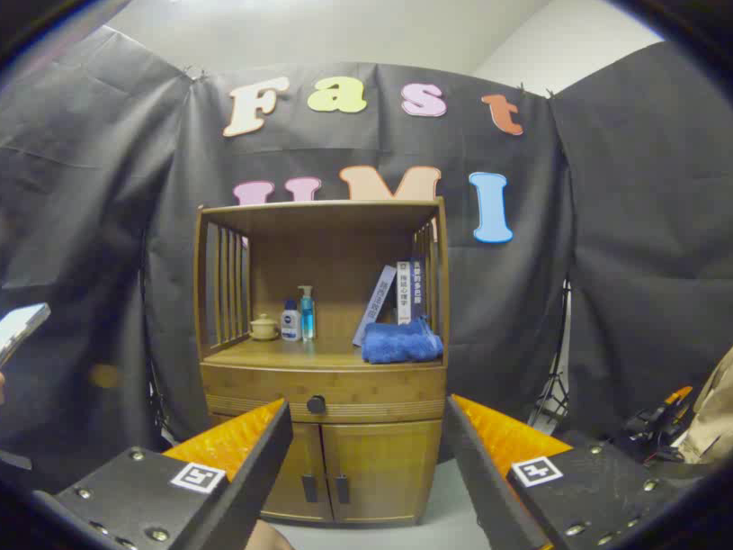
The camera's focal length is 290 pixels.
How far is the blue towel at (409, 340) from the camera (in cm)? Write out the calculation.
Actual size ~ 16.2 cm
Edges: (364, 342), (440, 339)
Apparent size = sqrt((440 - 364)**2 + (342 - 339)**2) = 76 px
Distance from the camera = focal length * actual size / apparent size = 290 * 16.2 / 76 = 61.8 cm
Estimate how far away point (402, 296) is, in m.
0.785
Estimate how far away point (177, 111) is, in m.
0.772
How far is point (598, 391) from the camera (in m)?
0.906
